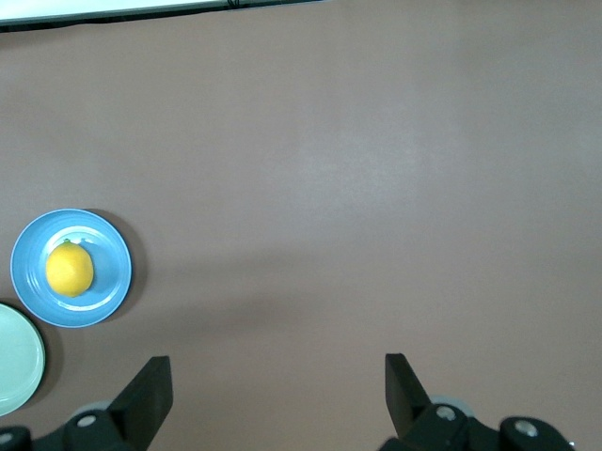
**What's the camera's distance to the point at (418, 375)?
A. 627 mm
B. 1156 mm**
A

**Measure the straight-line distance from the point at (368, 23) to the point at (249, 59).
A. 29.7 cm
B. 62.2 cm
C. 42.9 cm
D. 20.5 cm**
D

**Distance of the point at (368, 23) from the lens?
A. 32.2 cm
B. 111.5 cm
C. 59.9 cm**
C

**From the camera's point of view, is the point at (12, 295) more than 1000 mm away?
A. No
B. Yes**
A

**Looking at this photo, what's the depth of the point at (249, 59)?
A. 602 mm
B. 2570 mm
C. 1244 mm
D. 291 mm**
A

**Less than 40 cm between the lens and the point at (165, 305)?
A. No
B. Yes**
A

